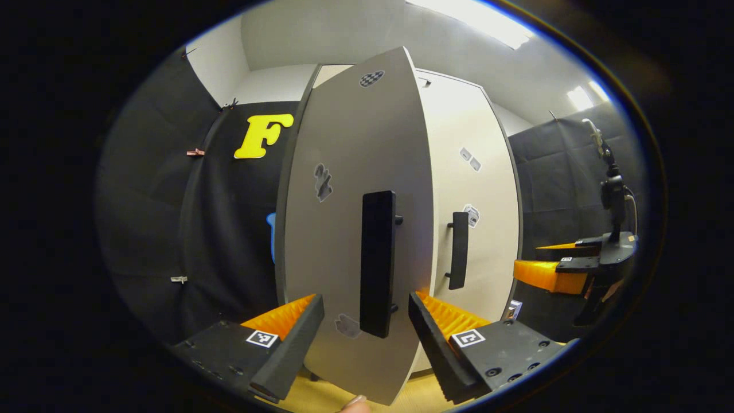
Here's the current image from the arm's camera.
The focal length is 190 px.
**Question:** Who is nearer to the camera, the spot at (x=226, y=261) or the spot at (x=320, y=120)?
**Answer:** The spot at (x=320, y=120), by the look of it.

**Question:** What's the camera depth reading for the spot at (x=229, y=127)?
**Answer:** I'd estimate 71.4cm.

**Question:** the depth at the spot at (x=284, y=291)?
**Answer:** I'd say 27.2cm.

